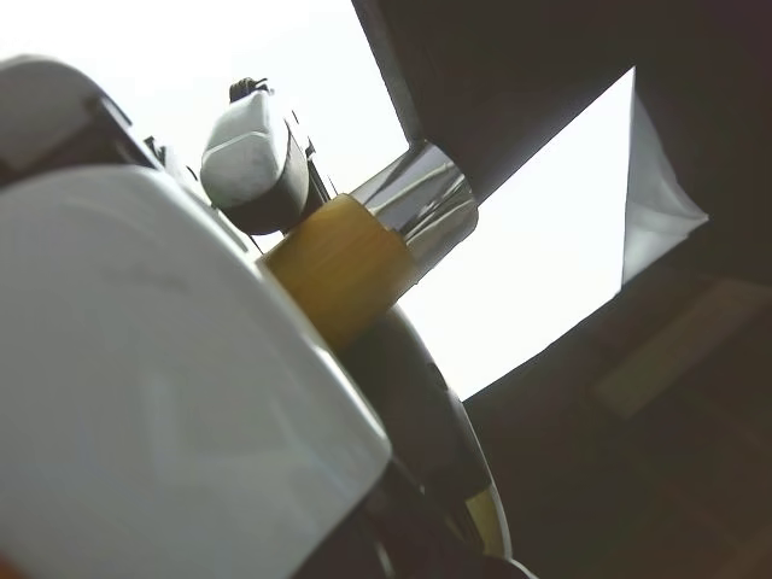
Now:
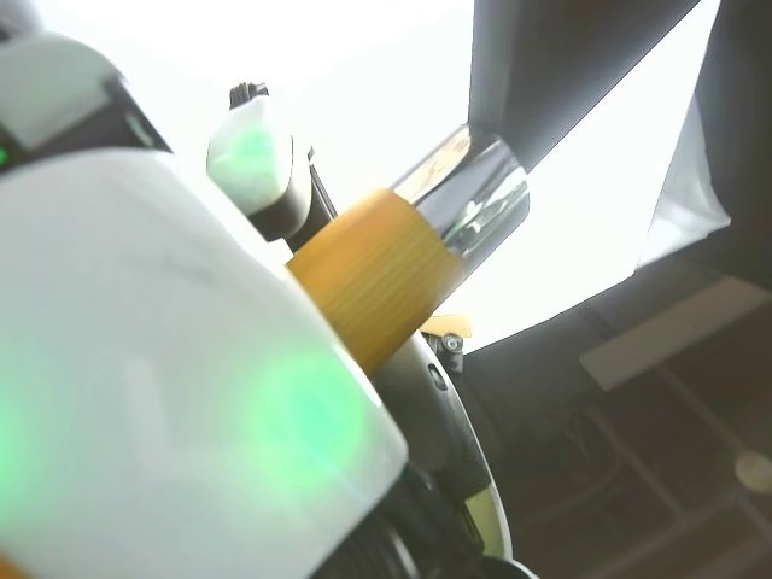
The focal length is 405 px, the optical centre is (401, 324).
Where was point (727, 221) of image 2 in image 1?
[705, 218]
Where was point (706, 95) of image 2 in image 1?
[650, 96]
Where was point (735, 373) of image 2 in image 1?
[755, 378]
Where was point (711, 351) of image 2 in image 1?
[723, 359]
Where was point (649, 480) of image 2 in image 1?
[695, 511]
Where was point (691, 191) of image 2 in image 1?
[659, 192]
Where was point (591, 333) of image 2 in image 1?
[596, 361]
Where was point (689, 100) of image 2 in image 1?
[631, 101]
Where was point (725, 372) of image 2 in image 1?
[744, 378]
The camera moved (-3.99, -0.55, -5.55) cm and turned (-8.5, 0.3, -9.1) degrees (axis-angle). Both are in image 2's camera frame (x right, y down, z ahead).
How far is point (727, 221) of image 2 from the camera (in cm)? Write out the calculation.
Same point in image 1: (705, 218)
Lens distortion: too large to triangulate
Depth ≈ 57.1 cm
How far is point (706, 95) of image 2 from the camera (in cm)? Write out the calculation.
Same point in image 1: (650, 96)
Lens distortion: too large to triangulate
Depth ≈ 44.5 cm
